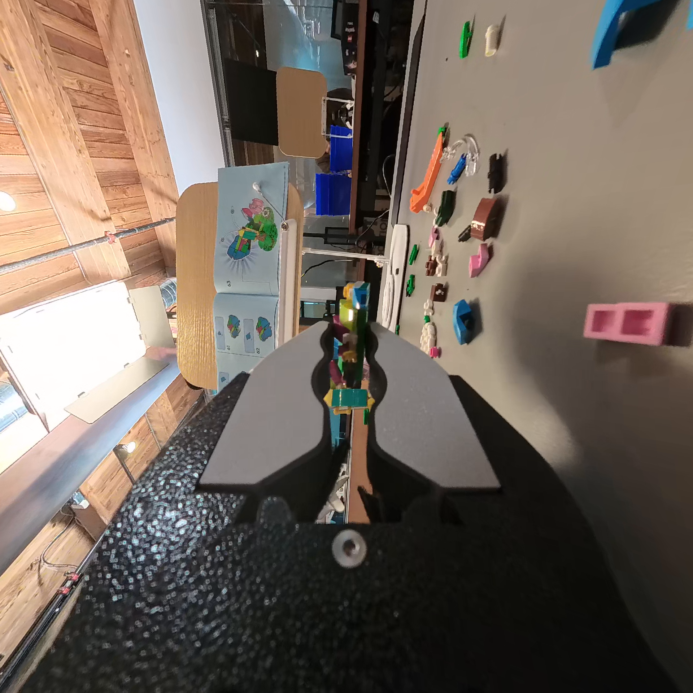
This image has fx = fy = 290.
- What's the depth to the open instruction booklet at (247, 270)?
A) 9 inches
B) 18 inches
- B
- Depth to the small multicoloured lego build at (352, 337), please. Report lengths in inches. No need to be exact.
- 5 inches
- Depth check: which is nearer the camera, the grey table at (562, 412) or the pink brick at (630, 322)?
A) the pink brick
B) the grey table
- A
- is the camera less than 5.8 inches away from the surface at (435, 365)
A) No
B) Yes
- B
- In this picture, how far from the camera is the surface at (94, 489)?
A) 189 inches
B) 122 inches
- B
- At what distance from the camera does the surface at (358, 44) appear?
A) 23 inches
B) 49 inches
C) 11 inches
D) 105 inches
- B
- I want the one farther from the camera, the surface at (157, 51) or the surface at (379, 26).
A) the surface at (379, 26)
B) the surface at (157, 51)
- B
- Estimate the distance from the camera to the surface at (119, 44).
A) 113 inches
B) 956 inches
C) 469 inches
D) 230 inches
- A
